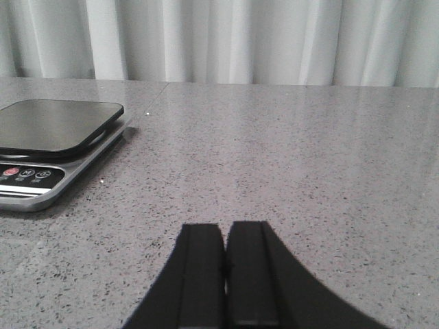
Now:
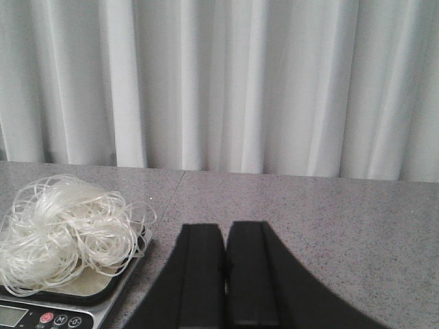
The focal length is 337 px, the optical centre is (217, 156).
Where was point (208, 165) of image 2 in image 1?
[194, 76]
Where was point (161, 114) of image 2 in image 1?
[141, 19]
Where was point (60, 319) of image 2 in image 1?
[26, 172]
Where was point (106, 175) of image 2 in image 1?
[83, 85]
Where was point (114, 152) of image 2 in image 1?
[92, 67]
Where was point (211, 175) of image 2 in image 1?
[197, 85]
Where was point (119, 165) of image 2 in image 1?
[97, 78]
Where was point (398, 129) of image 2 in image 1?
[395, 28]
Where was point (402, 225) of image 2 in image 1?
[398, 115]
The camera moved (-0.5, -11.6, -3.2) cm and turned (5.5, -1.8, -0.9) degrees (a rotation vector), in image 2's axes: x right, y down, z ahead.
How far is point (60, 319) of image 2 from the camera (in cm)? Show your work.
Match in image 1: (26, 172)
Lens distortion: small
Without the rotation = (26, 172) rotated by (-5.5, 1.8, 0.9) degrees = (38, 201)
Parallax in y = 201 − 319 = -118 px
Pixels from centre = 201 − 156 = 45 px
Depth = (focal length × move down − pixels from centre × move ahead) / parallax = (337 × (-11.6) − 45 × (-3.2)) / (-118) = (-3909.2 − (-144)) / (-118) = -3765.2 / (-118) = 31.9 cm
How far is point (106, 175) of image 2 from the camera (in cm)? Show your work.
Match in image 1: (83, 85)
Lens distortion: small
Without the rotation = (83, 85) rotated by (-5.5, 1.8, 0.9) degrees = (98, 117)
Parallax in y = 117 − 175 = -58 px
Pixels from centre = 117 − 156 = -39 px
Depth = (focal length × move down − pixels from centre × move ahead) / parallax = (337 × (-11.6) − (-39) × (-3.2)) / (-58) = (-3909.2 − 124.8) / (-58) = -4034 / (-58) = 69.6 cm
